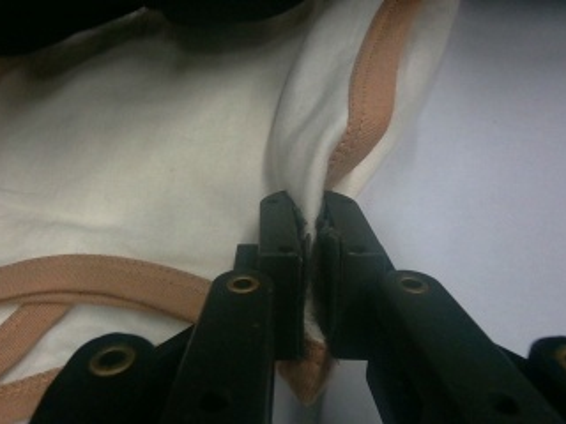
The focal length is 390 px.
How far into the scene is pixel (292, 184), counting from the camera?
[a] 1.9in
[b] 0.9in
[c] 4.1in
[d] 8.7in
[c]
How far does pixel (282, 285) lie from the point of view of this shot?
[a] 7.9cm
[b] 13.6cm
[a]
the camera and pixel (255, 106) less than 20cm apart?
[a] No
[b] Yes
[b]
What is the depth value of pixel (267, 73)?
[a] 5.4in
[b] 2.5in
[a]
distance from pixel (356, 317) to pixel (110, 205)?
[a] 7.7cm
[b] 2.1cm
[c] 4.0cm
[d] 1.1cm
[a]
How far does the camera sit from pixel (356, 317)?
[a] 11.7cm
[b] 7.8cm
[b]
